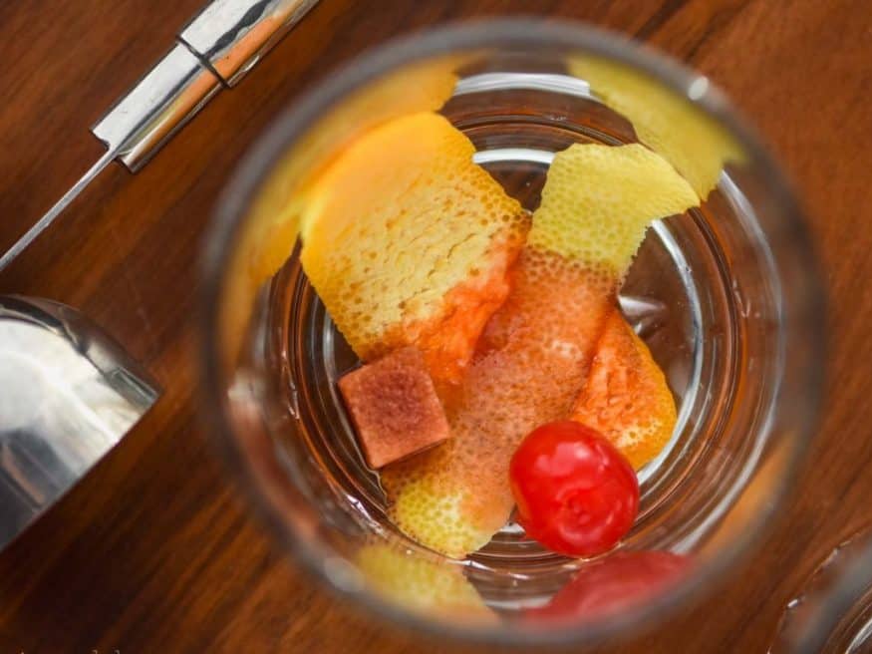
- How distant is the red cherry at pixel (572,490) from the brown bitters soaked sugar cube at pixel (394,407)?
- 3.0cm
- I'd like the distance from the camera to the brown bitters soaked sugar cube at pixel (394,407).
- 26.2cm
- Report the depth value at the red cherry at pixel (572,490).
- 25.5cm
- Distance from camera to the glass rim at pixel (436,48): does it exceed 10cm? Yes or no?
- Yes
